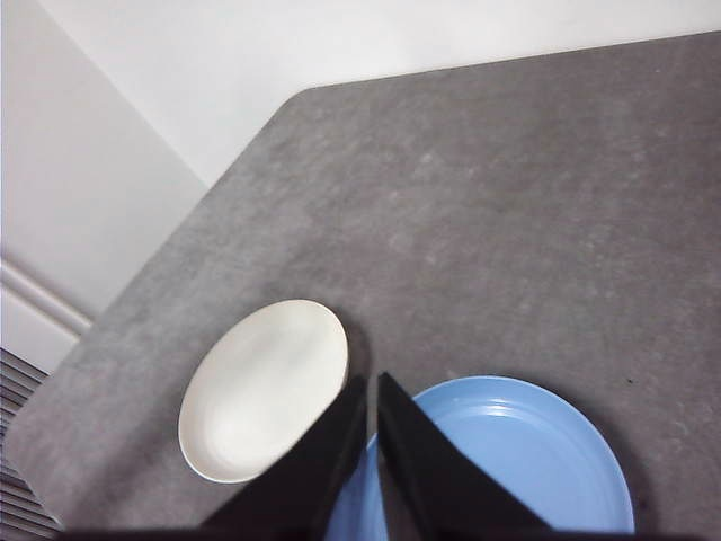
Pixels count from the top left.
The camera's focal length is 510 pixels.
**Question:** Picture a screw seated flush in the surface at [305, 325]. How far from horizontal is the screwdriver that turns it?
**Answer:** 65 deg

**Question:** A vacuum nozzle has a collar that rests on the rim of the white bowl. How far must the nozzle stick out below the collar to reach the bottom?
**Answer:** 2.1cm

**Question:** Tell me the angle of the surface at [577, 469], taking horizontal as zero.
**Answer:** 24 deg

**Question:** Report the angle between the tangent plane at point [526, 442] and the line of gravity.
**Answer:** 82 deg

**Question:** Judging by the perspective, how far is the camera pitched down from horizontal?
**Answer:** 41 deg

